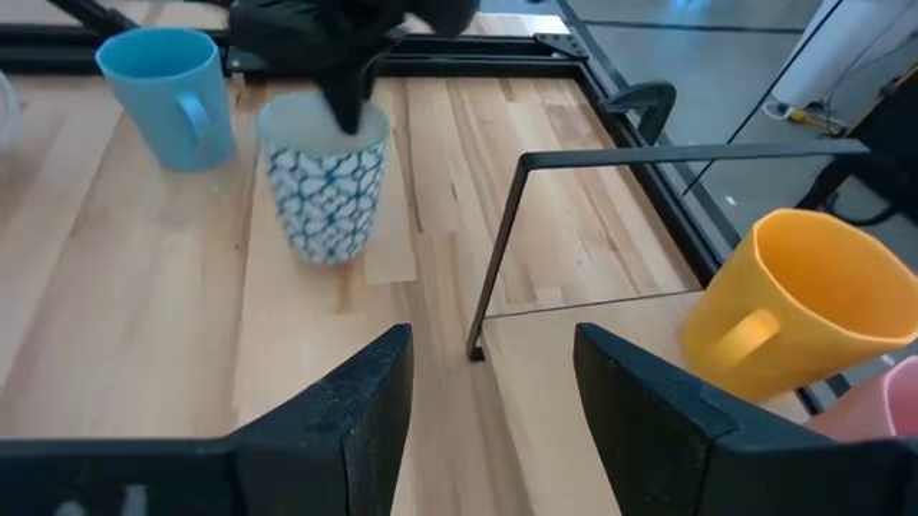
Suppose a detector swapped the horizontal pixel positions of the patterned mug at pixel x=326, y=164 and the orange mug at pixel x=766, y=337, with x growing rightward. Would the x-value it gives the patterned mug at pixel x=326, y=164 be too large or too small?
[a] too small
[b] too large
[b]
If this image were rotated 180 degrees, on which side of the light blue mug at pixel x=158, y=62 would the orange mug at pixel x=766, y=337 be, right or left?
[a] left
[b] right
[a]
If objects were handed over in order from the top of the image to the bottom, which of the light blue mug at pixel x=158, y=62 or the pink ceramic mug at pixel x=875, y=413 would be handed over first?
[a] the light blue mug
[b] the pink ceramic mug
[a]
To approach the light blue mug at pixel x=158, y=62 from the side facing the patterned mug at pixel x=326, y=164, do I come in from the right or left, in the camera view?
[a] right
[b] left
[a]
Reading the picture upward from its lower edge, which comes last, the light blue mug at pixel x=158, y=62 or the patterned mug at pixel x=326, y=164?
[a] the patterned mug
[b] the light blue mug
[b]
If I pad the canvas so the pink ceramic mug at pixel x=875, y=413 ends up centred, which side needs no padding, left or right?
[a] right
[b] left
[b]
